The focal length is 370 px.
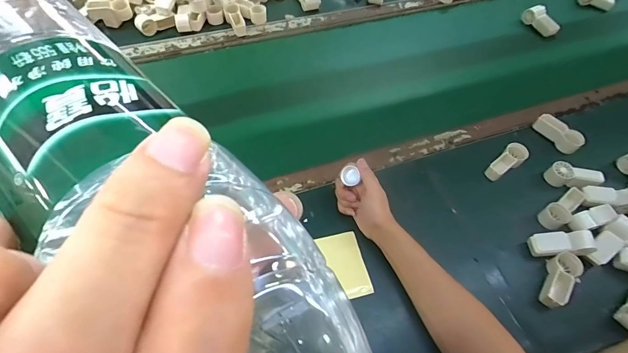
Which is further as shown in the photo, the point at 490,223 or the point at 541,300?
the point at 490,223

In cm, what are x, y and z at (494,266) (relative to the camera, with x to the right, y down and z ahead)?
(30.1, 15.0, 61.1)

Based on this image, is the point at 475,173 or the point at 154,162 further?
the point at 475,173

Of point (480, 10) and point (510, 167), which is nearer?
point (510, 167)

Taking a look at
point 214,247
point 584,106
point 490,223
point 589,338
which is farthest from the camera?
point 584,106

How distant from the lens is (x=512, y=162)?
70.3 centimetres

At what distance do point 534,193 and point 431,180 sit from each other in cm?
19.6

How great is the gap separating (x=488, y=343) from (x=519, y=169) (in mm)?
365

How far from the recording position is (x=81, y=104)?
0.314 feet

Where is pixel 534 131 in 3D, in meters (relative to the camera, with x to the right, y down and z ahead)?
(0.460, -0.095, 0.765)

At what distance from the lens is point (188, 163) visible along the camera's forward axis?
78mm

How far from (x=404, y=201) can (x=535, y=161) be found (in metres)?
0.265

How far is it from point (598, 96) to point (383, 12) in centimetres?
57.2

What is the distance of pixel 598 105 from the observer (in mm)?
807

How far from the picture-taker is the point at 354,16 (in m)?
1.034

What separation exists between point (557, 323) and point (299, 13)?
36.06 inches

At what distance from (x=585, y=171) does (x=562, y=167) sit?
0.139ft

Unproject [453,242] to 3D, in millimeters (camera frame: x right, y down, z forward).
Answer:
(243, 116, 638)

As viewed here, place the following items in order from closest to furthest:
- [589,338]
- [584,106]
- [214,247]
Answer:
[214,247] → [589,338] → [584,106]

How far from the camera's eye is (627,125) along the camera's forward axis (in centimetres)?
73.3

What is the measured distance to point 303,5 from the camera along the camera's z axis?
38.79 inches

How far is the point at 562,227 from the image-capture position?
640 millimetres

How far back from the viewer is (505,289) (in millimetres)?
589
